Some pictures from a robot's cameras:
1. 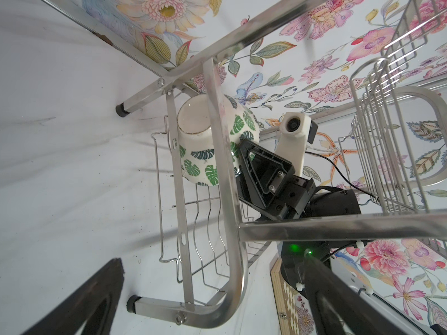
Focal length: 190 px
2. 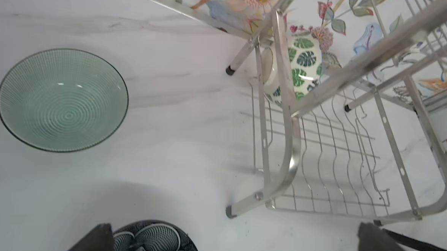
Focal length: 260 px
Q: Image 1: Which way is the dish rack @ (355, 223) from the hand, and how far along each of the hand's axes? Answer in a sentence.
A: The gripper-frame move from the fingertips to the dish rack @ (355, 223) is 88 mm right, 5 mm up and 26 mm forward.
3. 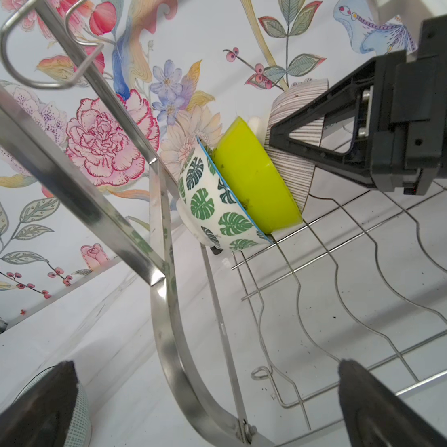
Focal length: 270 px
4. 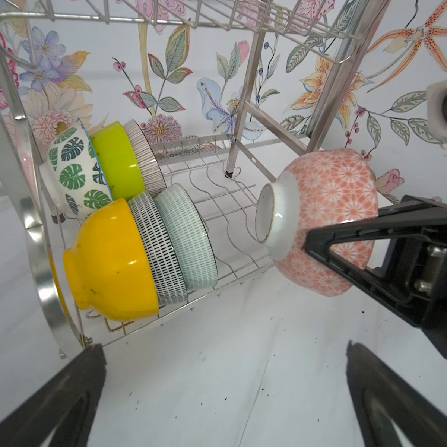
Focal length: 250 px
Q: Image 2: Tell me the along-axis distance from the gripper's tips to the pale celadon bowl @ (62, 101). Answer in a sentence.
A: The forward distance from the fingertips along the tool axis to the pale celadon bowl @ (62, 101) is 206 mm.
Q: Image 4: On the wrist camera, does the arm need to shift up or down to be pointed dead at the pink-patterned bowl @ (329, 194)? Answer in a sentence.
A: From the wrist cam's viewpoint, getting the tool on the pink-patterned bowl @ (329, 194) means going up.
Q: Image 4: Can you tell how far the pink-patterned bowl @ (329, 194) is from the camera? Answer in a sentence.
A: The z-distance from the camera to the pink-patterned bowl @ (329, 194) is 168 mm.
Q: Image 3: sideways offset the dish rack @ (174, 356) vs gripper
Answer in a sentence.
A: With respect to the gripper tips, the lateral displacement of the dish rack @ (174, 356) is 15 mm left.
